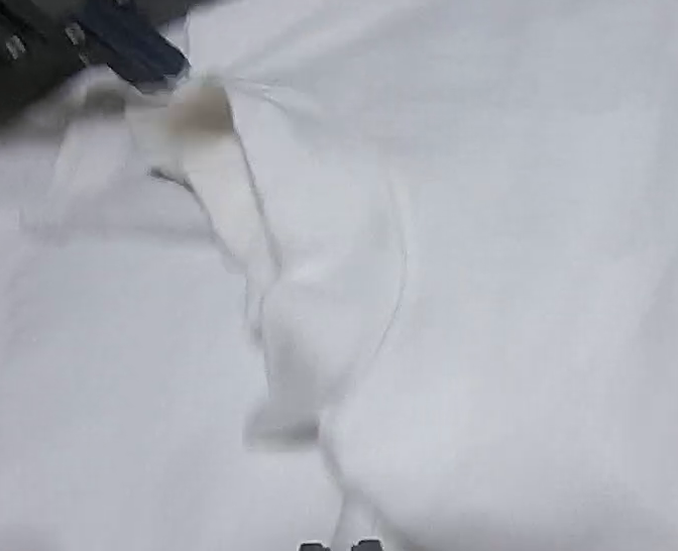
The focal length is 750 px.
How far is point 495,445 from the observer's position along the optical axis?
17.6cm

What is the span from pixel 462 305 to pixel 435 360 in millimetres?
21

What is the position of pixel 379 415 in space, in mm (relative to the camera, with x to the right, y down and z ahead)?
(11, 36, 191)

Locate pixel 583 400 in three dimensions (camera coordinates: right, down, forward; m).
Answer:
(0.061, 0.030, 0.179)

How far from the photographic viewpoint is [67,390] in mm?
242

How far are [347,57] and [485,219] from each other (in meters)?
0.13

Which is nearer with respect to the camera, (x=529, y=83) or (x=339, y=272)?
(x=339, y=272)

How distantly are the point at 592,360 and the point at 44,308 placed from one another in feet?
0.66

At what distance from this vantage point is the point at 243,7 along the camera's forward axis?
1.299ft

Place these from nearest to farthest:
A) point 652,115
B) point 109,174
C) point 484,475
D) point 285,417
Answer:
1. point 484,475
2. point 285,417
3. point 652,115
4. point 109,174

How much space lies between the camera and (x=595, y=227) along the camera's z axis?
21.8cm

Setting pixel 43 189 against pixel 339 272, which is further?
pixel 43 189

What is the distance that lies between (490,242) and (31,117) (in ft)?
0.95

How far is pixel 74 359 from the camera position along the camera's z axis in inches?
9.88

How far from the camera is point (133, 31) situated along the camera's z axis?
0.27 meters

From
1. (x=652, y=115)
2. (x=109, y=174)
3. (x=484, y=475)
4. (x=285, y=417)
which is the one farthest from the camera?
(x=109, y=174)

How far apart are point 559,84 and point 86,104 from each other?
241mm

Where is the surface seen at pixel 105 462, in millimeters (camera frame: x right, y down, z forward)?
(-71, 55, 215)

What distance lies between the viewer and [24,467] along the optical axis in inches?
8.81

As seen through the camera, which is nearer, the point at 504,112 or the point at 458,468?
the point at 458,468

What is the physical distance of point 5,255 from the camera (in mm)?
309

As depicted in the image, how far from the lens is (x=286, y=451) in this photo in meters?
0.20

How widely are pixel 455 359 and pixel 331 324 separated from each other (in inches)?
1.42
